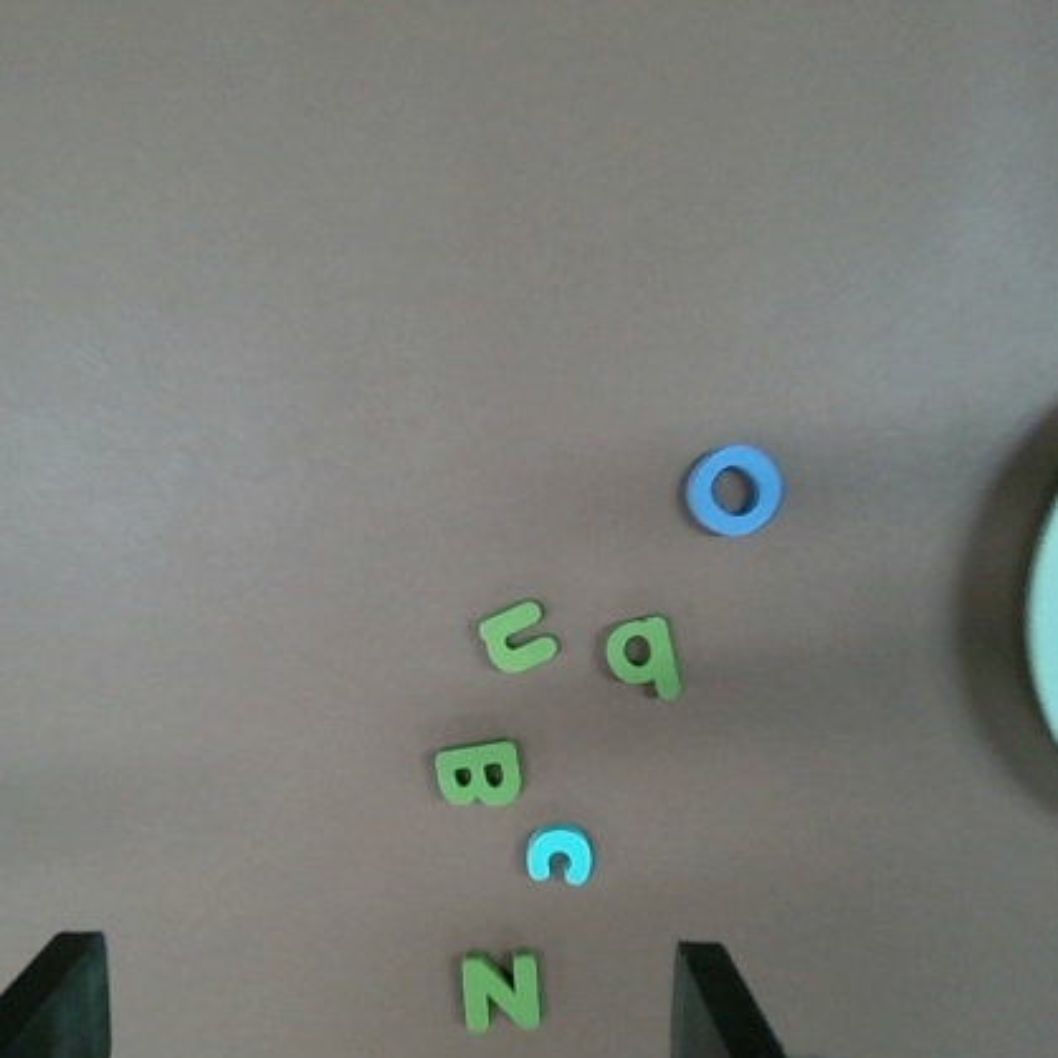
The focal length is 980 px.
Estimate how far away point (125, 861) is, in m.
0.389
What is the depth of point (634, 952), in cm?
39.5
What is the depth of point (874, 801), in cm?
38.6
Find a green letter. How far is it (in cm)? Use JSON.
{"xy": [487, 988], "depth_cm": 39.1}
